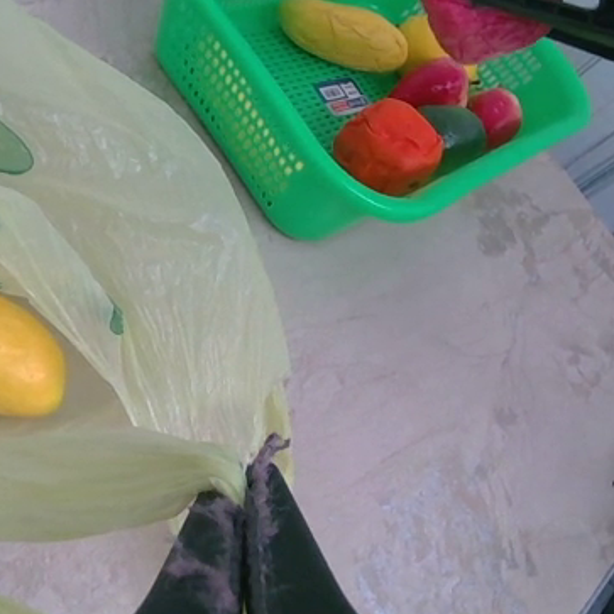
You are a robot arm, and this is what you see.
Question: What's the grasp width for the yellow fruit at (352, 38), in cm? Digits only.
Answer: 4.8

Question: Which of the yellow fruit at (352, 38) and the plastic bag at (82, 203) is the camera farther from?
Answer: yellow fruit

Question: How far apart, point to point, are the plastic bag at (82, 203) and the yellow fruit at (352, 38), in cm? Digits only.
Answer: 33.4

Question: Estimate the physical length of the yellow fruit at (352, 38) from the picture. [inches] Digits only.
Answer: 4.5

